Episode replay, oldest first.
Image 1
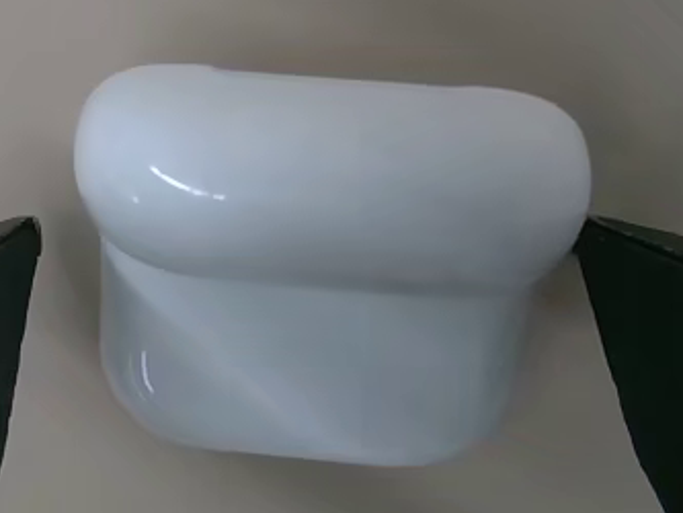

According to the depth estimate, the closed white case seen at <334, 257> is 8 centimeters from the camera.
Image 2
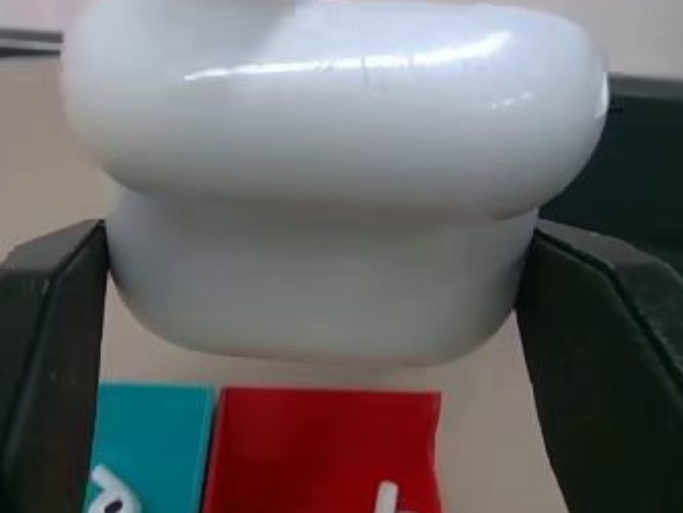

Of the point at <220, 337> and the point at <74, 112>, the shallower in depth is the point at <74, 112>.
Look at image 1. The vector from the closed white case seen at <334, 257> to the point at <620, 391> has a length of 3 centimeters.
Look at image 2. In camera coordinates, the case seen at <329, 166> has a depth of 8 centimeters.
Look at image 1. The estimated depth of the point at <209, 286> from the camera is 9 centimeters.
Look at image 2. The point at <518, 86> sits 8 centimeters from the camera.
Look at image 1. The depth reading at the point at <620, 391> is 9 centimeters.
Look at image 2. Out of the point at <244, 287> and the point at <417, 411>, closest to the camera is the point at <244, 287>.
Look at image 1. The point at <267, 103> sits 8 centimeters from the camera.
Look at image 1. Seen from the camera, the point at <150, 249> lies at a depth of 8 centimeters.
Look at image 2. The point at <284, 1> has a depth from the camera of 8 centimeters.
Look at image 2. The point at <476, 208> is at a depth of 8 centimeters.
